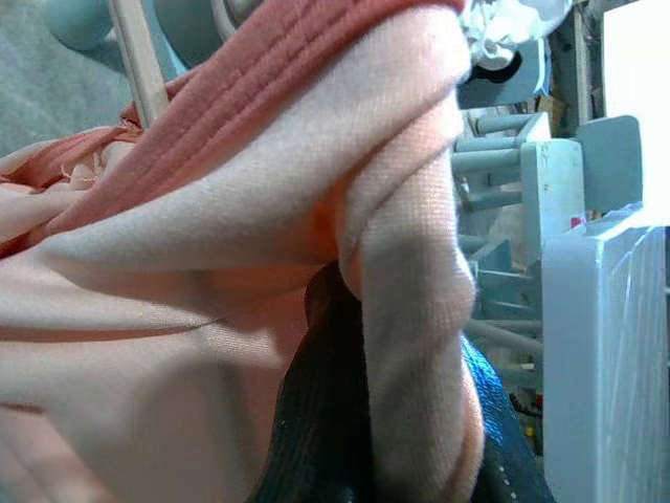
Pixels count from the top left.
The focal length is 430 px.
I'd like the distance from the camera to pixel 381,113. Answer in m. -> 0.06
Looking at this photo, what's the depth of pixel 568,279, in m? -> 0.34
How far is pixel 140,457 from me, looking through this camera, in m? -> 0.11
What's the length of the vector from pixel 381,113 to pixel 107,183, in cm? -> 6
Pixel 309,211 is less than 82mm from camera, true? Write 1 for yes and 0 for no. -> 1
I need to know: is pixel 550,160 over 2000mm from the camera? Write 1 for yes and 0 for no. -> 0
